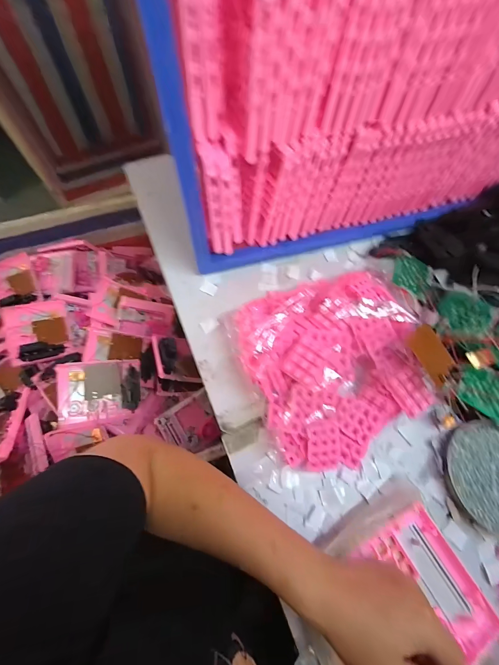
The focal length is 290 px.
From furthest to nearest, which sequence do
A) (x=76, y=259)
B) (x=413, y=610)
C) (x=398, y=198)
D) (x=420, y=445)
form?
(x=76, y=259) → (x=398, y=198) → (x=420, y=445) → (x=413, y=610)

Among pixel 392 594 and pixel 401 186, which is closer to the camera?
pixel 392 594

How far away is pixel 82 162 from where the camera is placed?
1.60m

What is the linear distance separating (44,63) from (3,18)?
17.0 centimetres

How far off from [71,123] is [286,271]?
5.678 ft

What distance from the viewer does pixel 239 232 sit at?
481mm

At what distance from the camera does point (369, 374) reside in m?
0.41

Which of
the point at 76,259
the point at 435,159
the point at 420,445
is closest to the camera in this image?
the point at 420,445

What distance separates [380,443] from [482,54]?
1.667 ft

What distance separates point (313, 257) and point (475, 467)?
1.326 feet

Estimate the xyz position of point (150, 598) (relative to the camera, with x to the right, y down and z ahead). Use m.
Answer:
(-0.103, 0.276, 0.301)

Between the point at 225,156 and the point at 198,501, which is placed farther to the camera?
the point at 225,156

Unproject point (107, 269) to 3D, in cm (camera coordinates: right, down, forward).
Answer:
(-46.6, -20.9, 95.8)

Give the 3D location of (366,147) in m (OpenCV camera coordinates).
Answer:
(0.167, -0.265, 0.416)

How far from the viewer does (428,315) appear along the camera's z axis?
1.489 ft

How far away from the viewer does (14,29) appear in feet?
3.96

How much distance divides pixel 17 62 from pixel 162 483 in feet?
6.22

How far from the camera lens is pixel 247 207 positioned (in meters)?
0.45

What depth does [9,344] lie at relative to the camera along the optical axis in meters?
0.74

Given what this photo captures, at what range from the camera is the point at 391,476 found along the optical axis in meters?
0.40

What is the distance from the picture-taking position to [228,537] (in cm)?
26.2

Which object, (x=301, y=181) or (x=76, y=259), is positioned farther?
(x=76, y=259)

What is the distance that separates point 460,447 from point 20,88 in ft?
6.85
